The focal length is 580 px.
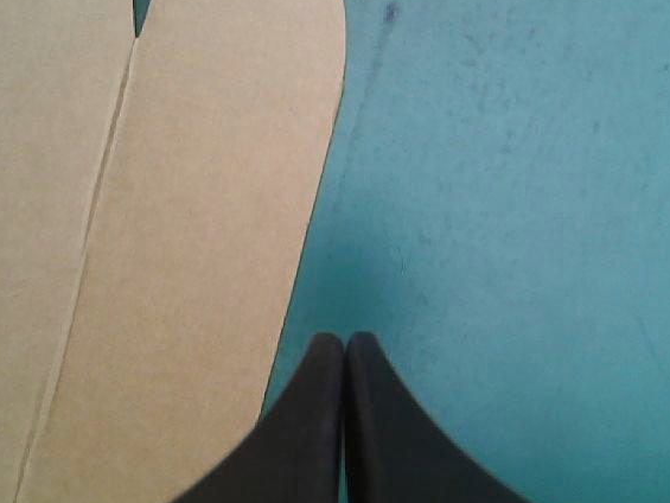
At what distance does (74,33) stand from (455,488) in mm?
280

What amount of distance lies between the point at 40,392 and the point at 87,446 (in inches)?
1.32

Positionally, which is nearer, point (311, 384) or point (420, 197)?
point (311, 384)

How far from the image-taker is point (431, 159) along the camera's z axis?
0.914 feet

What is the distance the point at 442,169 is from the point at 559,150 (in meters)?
0.056

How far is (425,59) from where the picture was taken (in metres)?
0.277

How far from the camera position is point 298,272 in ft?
0.921

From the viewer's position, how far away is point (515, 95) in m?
0.278

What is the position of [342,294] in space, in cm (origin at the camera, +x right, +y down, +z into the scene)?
(0.3, 2.1, 28.1)

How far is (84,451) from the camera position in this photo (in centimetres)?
28.2

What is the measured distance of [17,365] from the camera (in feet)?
0.922

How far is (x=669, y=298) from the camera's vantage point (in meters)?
0.282

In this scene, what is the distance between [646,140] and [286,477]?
270 mm

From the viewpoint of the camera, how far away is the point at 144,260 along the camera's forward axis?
0.919ft

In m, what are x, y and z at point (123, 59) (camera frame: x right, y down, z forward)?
(-0.100, -0.091, 0.276)

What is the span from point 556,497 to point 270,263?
0.174 metres

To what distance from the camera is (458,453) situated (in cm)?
7.9

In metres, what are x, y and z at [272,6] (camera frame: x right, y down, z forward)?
(-0.030, -0.117, 0.276)

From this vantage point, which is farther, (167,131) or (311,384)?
(167,131)

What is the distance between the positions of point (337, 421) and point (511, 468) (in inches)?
8.75
